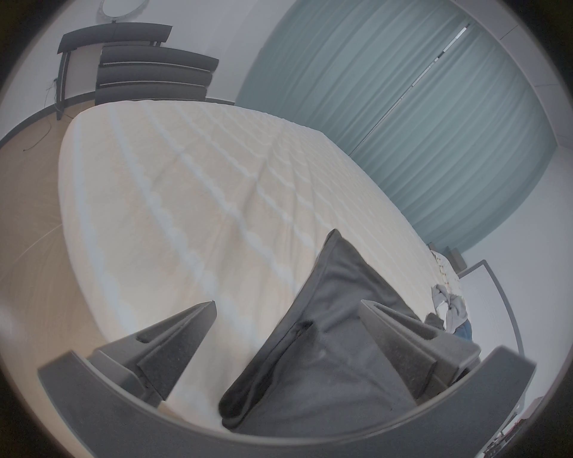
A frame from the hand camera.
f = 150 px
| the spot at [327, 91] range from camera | 118.4 cm |
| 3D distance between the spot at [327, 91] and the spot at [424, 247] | 167.3 cm |
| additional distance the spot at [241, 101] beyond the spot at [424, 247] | 71.7 cm |
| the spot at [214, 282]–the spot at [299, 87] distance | 195.0 cm |
